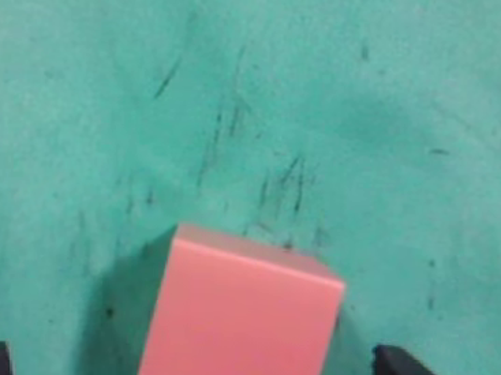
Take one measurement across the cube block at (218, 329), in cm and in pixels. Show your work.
Physical size ≈ 3.2 cm
Endpoints: (153, 312), (326, 358)
Apparent size = sqrt((326 - 153)^2 + (358 - 312)^2) = 179 px
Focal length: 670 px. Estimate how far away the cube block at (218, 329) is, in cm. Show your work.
Depth = focal length * physical size / apparent size = 670 * 3.2 / 179 = 12.0 cm
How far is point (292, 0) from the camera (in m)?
0.146
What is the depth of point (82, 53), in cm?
14.7
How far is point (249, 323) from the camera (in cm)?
11.9
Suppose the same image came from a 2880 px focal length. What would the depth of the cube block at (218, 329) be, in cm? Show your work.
Depth = focal length * physical size / apparent size = 2880 * 3.2 / 179 = 51.5 cm
